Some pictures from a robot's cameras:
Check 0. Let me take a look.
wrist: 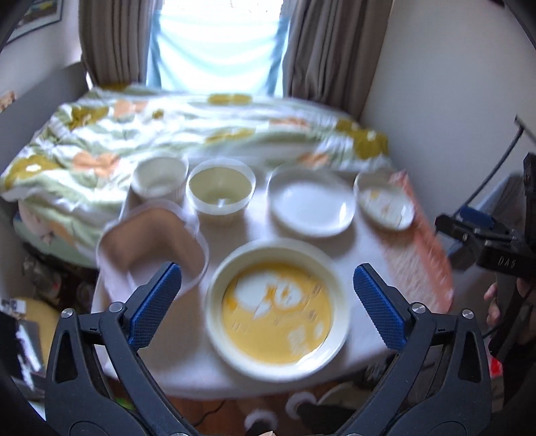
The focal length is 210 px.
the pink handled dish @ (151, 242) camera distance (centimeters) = 28.4
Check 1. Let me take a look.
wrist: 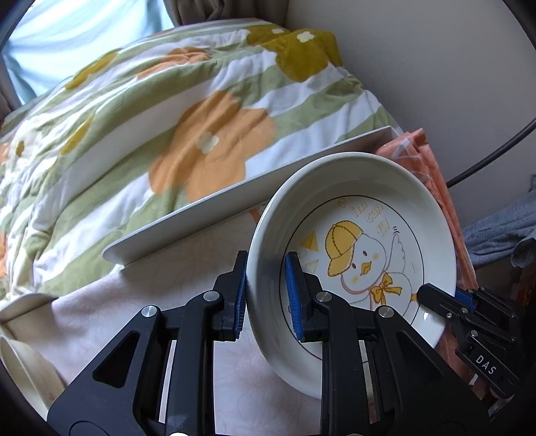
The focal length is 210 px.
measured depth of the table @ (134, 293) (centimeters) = 11.7
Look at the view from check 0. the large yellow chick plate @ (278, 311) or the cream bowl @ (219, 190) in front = large yellow chick plate
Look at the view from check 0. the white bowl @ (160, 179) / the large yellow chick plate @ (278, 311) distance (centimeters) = 32.2
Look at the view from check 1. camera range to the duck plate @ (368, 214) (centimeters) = 15.7
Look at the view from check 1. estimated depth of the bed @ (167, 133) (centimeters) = 37.5
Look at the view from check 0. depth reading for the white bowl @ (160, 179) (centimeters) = 36.4
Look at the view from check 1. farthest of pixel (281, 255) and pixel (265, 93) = pixel (265, 93)
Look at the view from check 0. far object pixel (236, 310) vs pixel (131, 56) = pixel (131, 56)
